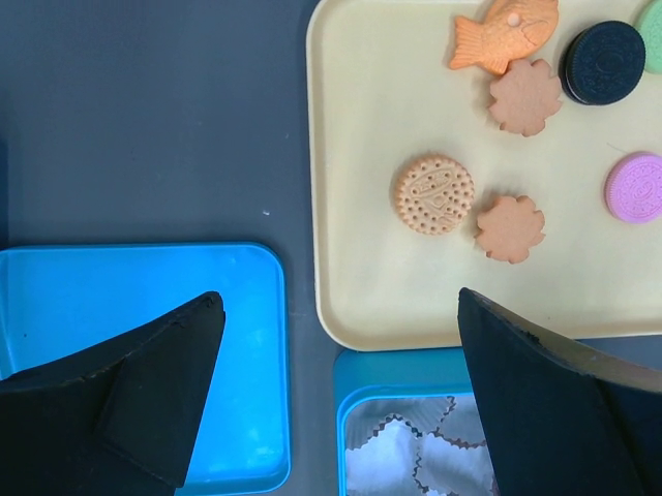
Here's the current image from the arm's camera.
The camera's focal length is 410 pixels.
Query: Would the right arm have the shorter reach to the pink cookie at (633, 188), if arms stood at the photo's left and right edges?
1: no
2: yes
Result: 2
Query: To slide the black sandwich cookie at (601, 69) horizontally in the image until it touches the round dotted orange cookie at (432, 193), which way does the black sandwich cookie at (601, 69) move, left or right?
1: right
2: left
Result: 2
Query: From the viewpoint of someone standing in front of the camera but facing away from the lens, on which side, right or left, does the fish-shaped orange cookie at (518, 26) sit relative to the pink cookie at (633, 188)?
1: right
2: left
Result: 2
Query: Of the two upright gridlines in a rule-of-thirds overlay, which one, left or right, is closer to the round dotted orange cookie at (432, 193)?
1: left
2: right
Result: 2
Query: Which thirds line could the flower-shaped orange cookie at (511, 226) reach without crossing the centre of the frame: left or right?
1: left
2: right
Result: 2
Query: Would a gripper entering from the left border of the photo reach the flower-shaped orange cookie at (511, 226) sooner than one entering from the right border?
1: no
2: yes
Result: 1
